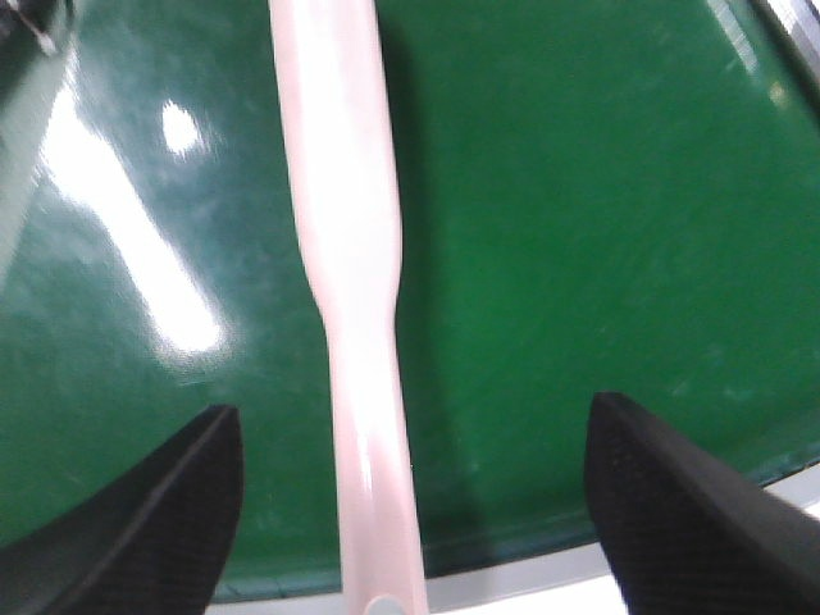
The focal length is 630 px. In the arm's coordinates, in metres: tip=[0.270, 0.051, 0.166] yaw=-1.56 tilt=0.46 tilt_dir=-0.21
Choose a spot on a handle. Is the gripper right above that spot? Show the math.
Handle: pixel (326, 39)
Spot straight below the gripper: (379, 400)
Offset right in the picture ≈ -0.021 m
Offset up in the picture ≈ 0.126 m
Picture right, in the arm's axes = (cos(yaw), sin(yaw)) = (cos(-1.56), sin(-1.56)) = (0.011, -1.000)
Picture up, in the arm's axes = (-sin(yaw), cos(yaw)) = (1.000, 0.011)
Move = offset right × picture right + offset up × picture up = -0.021 × (0.011, -1.000) + 0.126 × (1.000, 0.011) = (0.126, 0.022) m
Goal = tip + move = (0.270, 0.051) + (0.126, 0.022) = (0.396, 0.073) m
Length of the move = √(0.126² + 0.022²) = 0.128 m
Lined up (within 0.02 m)? 0.128 ≥ 0.02, so no
